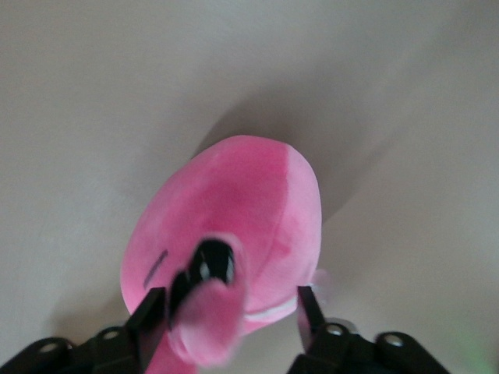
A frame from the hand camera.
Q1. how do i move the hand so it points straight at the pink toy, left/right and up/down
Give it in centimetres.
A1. Left 0.2 centimeters; up 3.4 centimeters.

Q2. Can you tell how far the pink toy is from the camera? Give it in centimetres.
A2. Roughly 16.1 centimeters.

